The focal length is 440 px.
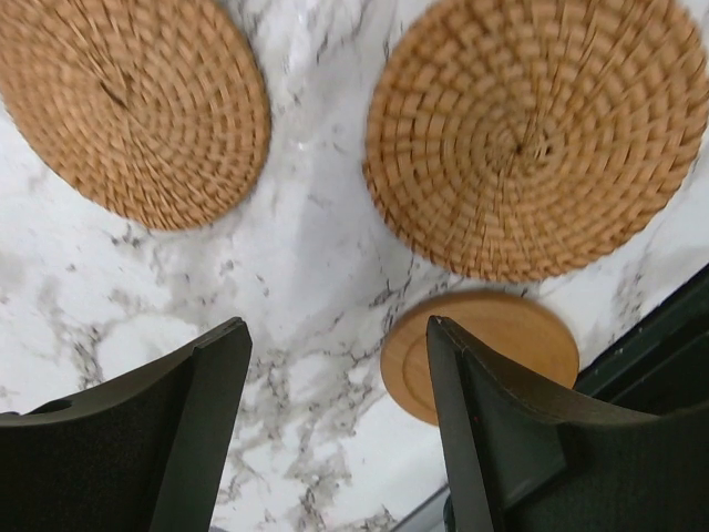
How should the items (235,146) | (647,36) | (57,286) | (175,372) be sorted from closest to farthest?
(175,372), (647,36), (235,146), (57,286)

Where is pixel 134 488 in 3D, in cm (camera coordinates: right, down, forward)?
(-3.8, 3.6, 7.2)

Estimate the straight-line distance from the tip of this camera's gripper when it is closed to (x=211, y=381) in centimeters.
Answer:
5.1

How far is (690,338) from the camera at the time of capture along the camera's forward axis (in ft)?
0.600

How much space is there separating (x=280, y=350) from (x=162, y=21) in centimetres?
14.8

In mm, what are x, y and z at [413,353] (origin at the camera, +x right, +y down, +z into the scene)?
(26, 38, 202)

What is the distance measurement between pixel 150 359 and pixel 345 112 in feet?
0.575

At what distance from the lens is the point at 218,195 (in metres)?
0.169

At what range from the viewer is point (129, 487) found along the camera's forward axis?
70 mm

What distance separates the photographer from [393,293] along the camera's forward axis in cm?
19.1

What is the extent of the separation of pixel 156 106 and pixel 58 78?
1.40 inches

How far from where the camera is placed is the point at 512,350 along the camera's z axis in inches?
7.65

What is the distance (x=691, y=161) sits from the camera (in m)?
0.138

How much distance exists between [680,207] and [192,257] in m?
0.195

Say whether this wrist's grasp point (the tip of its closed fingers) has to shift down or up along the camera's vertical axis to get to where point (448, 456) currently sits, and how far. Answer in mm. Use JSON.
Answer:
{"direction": "down", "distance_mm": 33}

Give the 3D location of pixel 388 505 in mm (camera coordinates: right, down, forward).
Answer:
(20, 160, 295)

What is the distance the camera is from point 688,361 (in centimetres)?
19.0

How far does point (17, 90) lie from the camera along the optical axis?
15.4 centimetres

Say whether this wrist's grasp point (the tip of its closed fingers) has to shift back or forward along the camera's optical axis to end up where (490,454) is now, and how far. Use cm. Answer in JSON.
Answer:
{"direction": "back", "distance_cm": 6.6}

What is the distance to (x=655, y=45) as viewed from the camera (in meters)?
0.122

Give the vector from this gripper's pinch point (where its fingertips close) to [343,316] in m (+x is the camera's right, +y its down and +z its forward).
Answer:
(0.000, 0.002, 0.054)

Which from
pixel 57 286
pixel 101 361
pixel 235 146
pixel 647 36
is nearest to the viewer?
pixel 647 36

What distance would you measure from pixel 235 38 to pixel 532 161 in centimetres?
10.4

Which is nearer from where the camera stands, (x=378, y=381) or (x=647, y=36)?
(x=647, y=36)

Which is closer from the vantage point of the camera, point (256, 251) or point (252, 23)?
point (252, 23)

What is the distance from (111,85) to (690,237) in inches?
8.45
